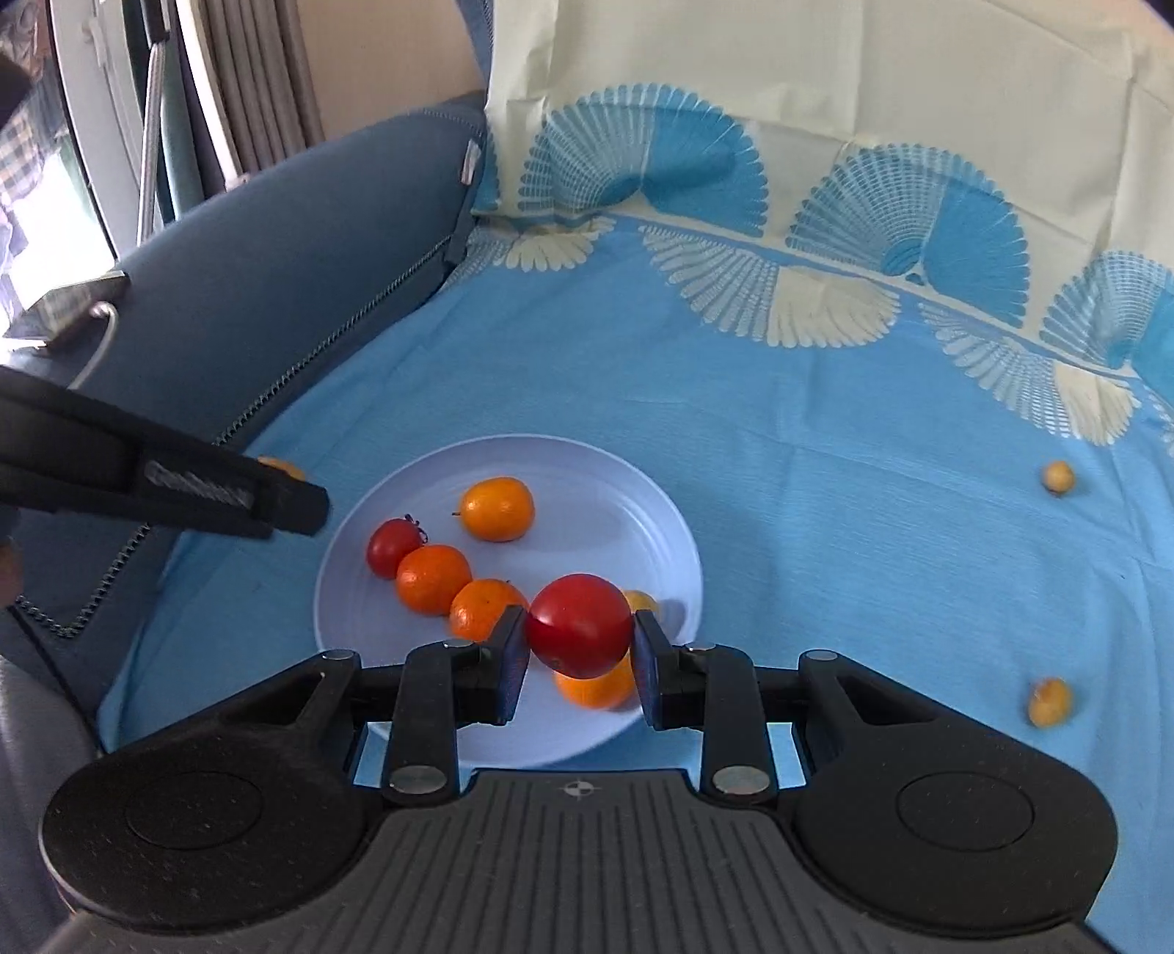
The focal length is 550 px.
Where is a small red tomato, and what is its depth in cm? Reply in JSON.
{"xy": [395, 547], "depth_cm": 27.5}
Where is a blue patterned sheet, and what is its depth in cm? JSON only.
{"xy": [808, 441], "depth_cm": 34.8}
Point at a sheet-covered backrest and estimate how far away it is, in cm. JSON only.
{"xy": [808, 96], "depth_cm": 38.7}
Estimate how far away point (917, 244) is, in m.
0.432
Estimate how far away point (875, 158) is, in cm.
39.9
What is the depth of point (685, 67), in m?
0.408
